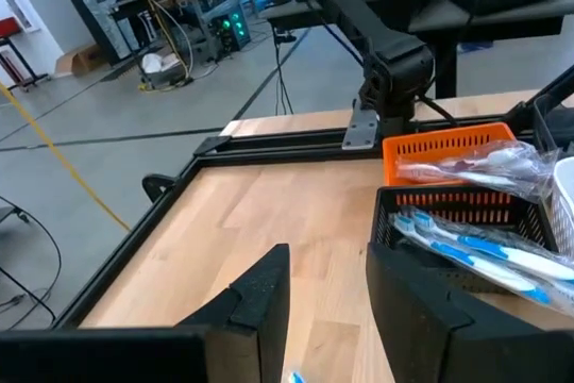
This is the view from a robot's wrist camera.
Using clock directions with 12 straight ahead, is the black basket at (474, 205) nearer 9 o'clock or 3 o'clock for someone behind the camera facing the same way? 3 o'clock
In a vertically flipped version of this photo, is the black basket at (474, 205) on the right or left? Right
